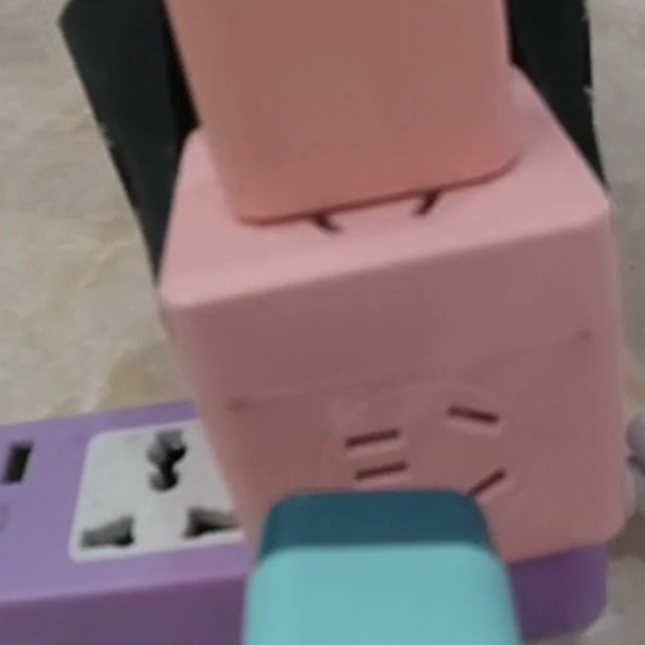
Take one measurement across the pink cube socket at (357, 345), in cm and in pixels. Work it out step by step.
Actual size ~ 5.5 cm
Edge pixels: (194, 376), (616, 298)
Apparent size = sqrt((616 - 194)**2 + (376 - 298)**2) = 429 px
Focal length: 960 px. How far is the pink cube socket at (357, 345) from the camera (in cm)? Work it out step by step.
Distance from the camera = focal length * actual size / apparent size = 960 * 5.5 / 429 = 12.3 cm
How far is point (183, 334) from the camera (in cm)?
11.9
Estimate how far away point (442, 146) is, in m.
0.122
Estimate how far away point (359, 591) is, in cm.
8.9
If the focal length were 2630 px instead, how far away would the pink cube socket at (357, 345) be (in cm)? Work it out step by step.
Distance from the camera = focal length * actual size / apparent size = 2630 * 5.5 / 429 = 33.7 cm
